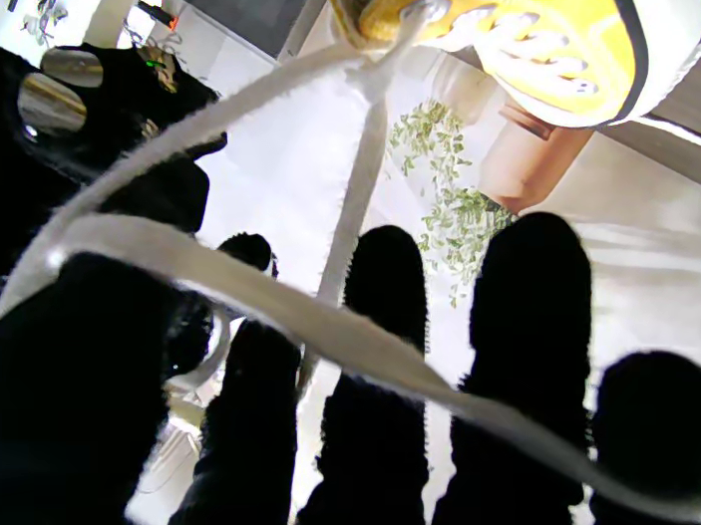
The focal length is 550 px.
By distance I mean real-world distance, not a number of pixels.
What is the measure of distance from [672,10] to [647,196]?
0.37 metres

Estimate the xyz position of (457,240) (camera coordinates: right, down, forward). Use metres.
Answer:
(0.111, -0.023, 0.560)

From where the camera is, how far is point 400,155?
61.5 centimetres

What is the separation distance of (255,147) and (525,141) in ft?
1.22

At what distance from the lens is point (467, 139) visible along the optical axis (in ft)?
1.83

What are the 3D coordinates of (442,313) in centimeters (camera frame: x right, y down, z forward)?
(9.6, 5.3, 56.7)

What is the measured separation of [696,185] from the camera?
421 millimetres

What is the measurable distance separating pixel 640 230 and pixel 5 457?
0.48m

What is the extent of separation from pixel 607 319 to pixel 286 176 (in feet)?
1.37

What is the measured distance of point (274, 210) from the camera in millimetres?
710

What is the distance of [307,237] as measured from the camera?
26.52 inches

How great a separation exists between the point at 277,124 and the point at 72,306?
679mm

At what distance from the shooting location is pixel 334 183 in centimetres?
65.7

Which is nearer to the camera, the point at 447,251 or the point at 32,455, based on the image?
the point at 32,455

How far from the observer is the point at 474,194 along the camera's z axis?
549 mm

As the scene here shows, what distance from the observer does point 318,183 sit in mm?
671

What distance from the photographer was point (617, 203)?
1.500 feet

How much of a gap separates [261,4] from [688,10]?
0.71m

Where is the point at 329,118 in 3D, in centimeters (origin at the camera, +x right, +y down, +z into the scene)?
(-2.5, -17.7, 66.7)
